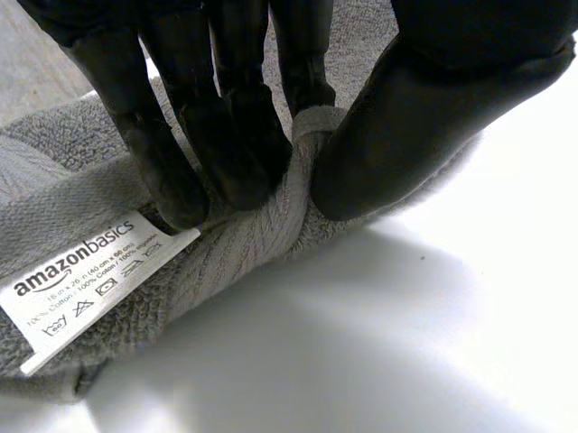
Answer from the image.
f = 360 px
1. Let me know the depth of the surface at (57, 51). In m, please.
0.568
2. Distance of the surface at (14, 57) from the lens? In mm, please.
533
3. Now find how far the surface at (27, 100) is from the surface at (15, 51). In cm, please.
7.0
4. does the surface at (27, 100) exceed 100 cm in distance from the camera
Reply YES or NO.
NO.
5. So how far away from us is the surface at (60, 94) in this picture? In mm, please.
584
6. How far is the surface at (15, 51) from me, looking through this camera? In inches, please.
21.0
